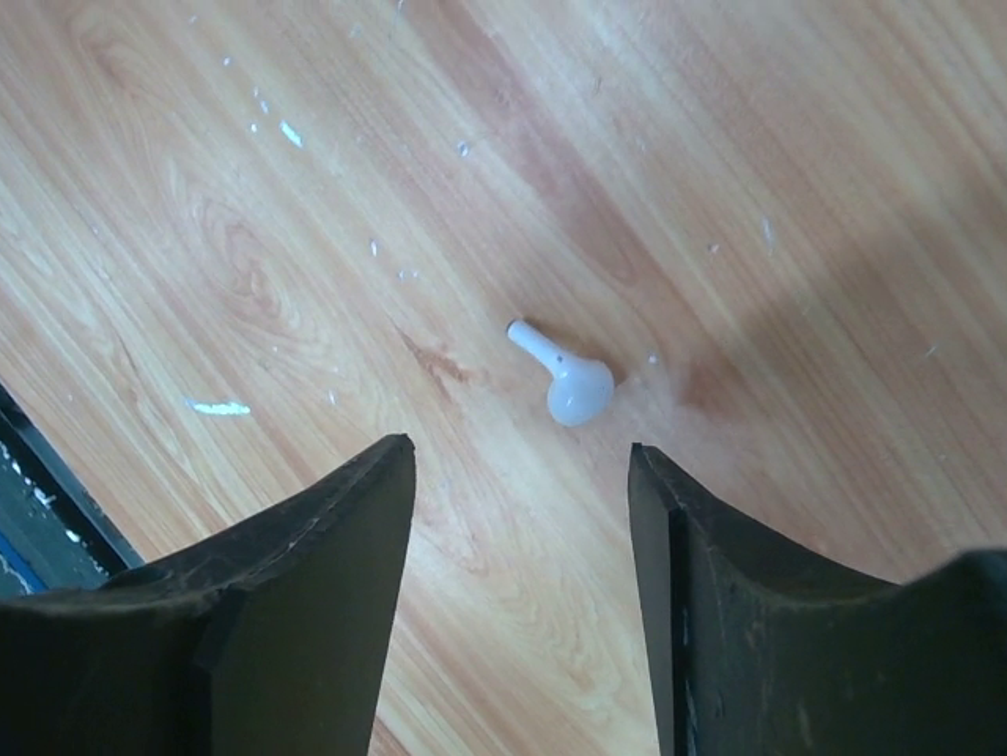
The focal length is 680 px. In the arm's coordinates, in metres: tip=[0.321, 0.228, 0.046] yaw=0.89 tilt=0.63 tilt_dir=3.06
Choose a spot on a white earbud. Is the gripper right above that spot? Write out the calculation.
White earbud: at (575, 386)
Going straight down, the gripper lands at: (567, 404)
Error right in the image ≈ 0.002 m
Error up in the image ≈ 0.005 m
Image right, in the arm's axes = (cos(yaw), sin(yaw)) = (cos(0.89), sin(0.89)) = (0.629, 0.777)
Image up, in the arm's axes = (-sin(yaw), cos(yaw)) = (-0.777, 0.629)
Move = error right * image right + error up * image up = 0.002 * (0.629, 0.777) + 0.005 * (-0.777, 0.629) = (-0.003, 0.005) m
Goal = tip + move = (0.321, 0.228) + (-0.003, 0.005) = (0.318, 0.233) m
Distance to move = sqrt((-0.003)^2 + 0.005^2) = 0.006 m
Lined up (within 0.02 m)? 0.006 < 0.02, so yes
